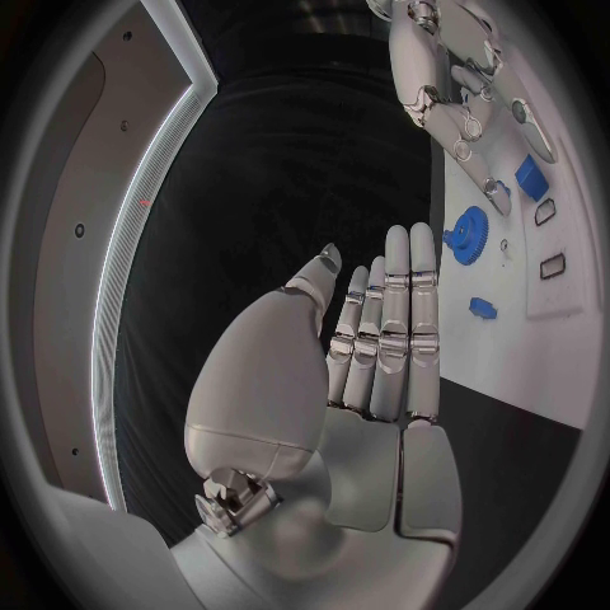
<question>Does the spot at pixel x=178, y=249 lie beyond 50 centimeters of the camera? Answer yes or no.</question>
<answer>yes</answer>
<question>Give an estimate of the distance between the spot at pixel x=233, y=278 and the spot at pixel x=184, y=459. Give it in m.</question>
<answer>0.737</answer>
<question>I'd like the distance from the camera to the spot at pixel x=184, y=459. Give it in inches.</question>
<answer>23.0</answer>
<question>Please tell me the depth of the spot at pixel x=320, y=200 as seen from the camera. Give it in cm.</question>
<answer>63.4</answer>
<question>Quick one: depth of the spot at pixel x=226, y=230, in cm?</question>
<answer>67.5</answer>
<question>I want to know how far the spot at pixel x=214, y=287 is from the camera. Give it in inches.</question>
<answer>25.7</answer>
